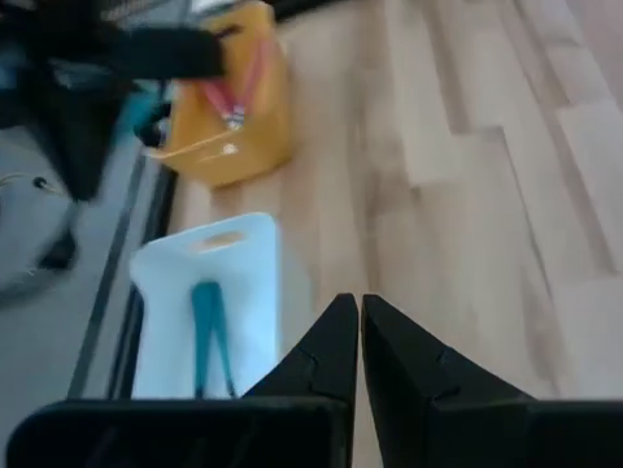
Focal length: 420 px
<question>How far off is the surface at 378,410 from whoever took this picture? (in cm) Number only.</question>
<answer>8.5</answer>
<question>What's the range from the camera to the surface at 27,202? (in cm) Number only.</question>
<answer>230.0</answer>
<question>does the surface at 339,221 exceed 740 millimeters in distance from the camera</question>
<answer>no</answer>
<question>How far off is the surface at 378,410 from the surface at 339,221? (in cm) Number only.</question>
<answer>31.1</answer>
